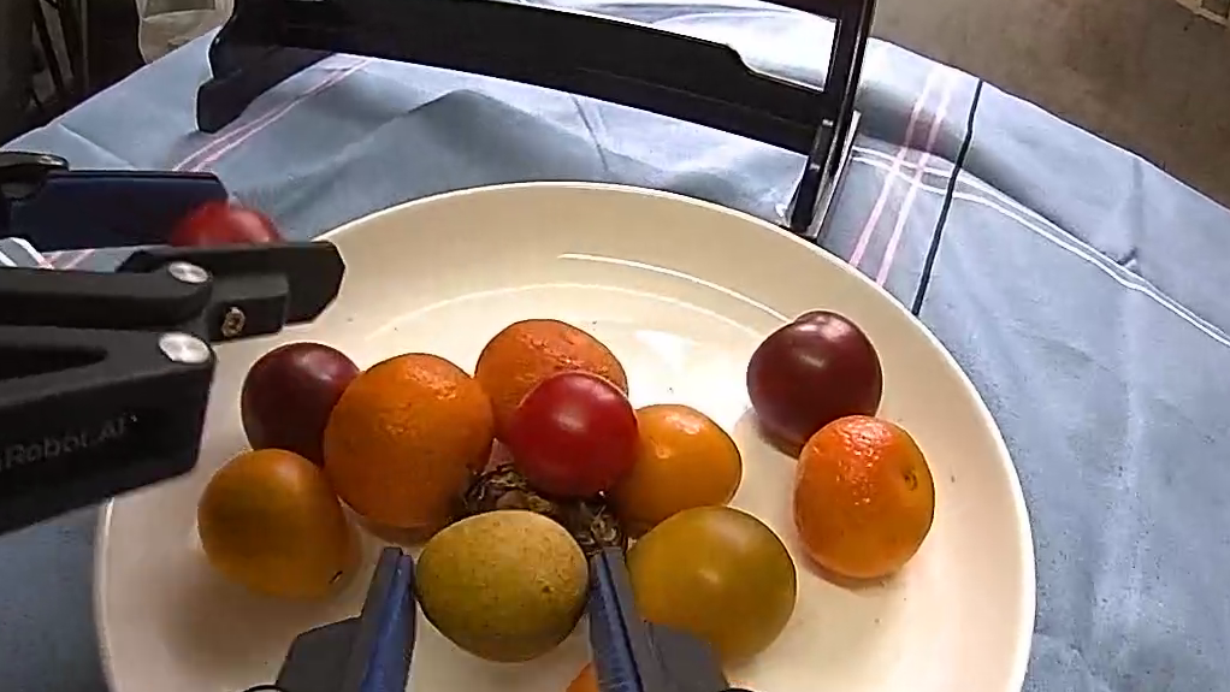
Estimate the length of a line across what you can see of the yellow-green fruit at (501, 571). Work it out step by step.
True size ≈ 2.5 cm
Opposite edges: (501, 512), (501, 662)
Apparent size = 662 − 512 = 150 px
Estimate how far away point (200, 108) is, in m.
0.401
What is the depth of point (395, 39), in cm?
38.1
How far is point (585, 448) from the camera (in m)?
0.170
